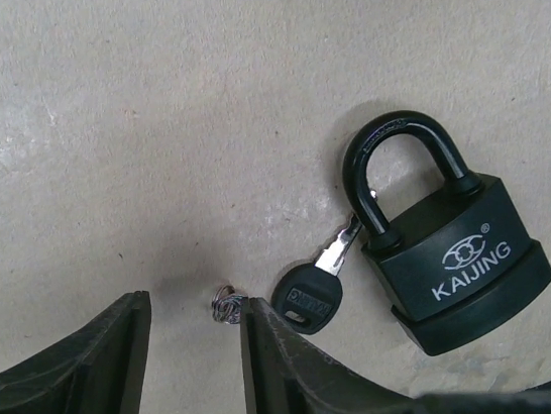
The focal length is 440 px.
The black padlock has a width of five centimetres.
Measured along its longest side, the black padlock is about nine centimetres.
